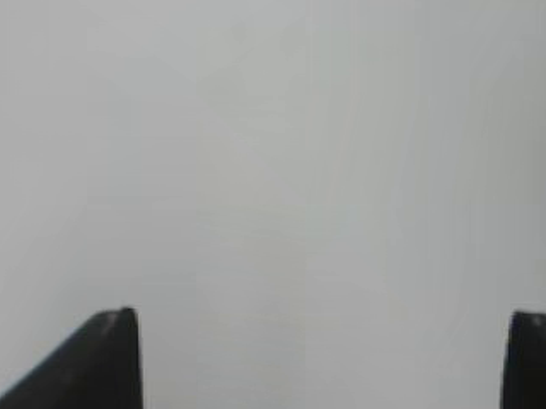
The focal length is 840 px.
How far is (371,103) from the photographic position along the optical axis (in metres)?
0.456

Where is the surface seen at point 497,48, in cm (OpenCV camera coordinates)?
(13.1, -9.1, 48.2)

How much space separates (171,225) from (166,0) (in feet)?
0.526

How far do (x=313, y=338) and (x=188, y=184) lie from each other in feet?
0.338

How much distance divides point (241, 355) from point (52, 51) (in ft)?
0.701

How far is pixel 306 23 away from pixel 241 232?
0.495 ft

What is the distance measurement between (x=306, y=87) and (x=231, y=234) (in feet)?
0.339

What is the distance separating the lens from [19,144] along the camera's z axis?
43.7cm

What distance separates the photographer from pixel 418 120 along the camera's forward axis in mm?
451

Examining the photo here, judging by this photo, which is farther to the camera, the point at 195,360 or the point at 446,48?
the point at 446,48

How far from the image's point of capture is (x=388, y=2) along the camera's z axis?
503mm

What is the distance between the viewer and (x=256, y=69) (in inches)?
18.49

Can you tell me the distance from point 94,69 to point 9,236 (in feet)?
0.367

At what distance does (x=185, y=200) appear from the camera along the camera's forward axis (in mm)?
419

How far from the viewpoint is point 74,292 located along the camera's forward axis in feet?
1.280

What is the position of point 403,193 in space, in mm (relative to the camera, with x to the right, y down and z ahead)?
(66, -6, 423)

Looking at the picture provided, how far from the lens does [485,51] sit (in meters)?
0.480

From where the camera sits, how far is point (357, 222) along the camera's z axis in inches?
16.26

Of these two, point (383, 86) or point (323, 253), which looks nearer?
point (323, 253)

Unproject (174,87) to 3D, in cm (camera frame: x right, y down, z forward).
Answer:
(-5.4, -6.4, 46.1)

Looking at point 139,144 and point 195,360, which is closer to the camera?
point 195,360
